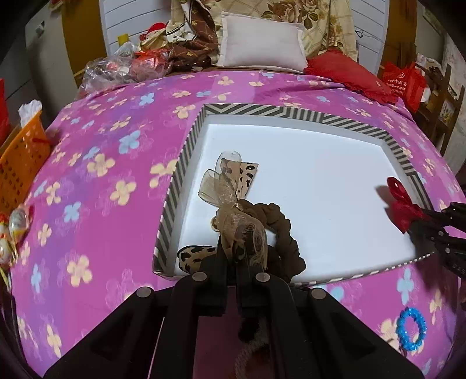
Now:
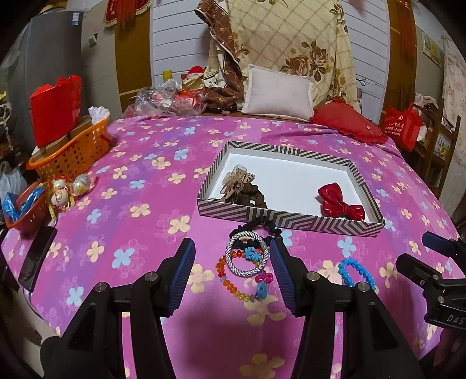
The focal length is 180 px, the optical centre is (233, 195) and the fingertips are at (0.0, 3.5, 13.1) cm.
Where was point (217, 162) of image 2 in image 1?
[191, 144]
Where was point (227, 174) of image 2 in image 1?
[207, 175]
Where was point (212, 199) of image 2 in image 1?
[187, 246]
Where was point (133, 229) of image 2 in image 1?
[80, 311]
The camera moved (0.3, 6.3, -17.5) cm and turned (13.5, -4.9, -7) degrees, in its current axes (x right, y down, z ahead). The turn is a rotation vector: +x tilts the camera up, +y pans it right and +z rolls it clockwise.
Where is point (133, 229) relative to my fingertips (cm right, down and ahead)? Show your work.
In image 1: (80, 311)
Lens distortion: too large to triangulate
Estimated depth ≈ 26.1 cm
Right of the camera ≈ -16.5 cm
Down from the camera ≈ 5.5 cm
Offset = (right, down, depth) − fingertips = (-16.5, 5.5, 26.1) − (0.0, 3.5, 13.1) = (-16.5, 2.0, 13.0) cm
If I closed now, would that point be between the fingertips? no
